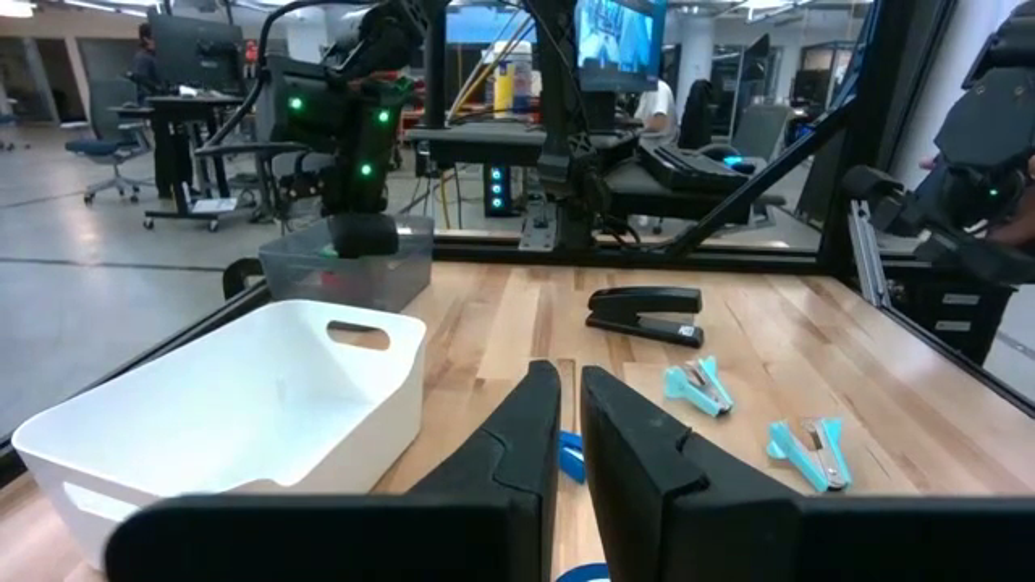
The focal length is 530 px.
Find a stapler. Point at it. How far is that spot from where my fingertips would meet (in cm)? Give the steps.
Where the fingertips would meet: at (570, 388), depth: about 11.0 cm
Stapler: at (620, 304), depth: about 56.2 cm
Forward = object depth - fingertip depth = 56.2 - 11.0 = 45.2 cm
Right of the fingertips: about 9.5 cm
Down from the fingertips: about -1.0 cm
Distance = sqrt(forward^2 + right^2 + down^2) = sqrt(45.2^2 + 9.5^2 + (-1.0)^2) = 46.2 cm
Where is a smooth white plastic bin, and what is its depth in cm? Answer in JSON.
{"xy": [270, 411], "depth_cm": 38.7}
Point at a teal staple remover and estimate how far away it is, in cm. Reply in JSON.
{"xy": [691, 379], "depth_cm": 46.4}
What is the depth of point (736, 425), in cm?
41.3
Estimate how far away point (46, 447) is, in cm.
25.8
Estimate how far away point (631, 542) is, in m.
0.073
